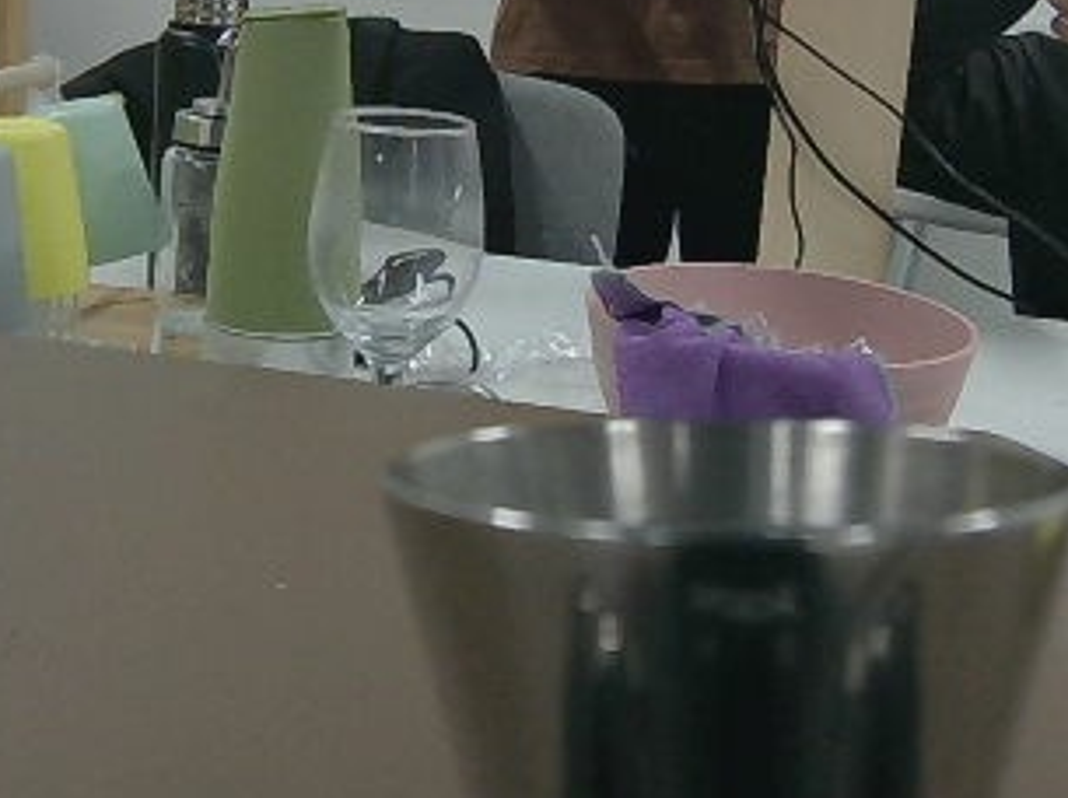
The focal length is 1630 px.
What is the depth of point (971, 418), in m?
0.989
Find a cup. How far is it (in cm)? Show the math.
Pixel: (730, 649)
Edge pixels: (446, 713), (1013, 713)
Size in pixels = 1013 - 446 = 567 px
Physical size ~ 7.0 cm
Distance = focal length * physical size / size in pixels = 1630 * 7.0 / 567 = 20.1 cm
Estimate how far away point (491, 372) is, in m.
0.973
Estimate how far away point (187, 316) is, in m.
0.855
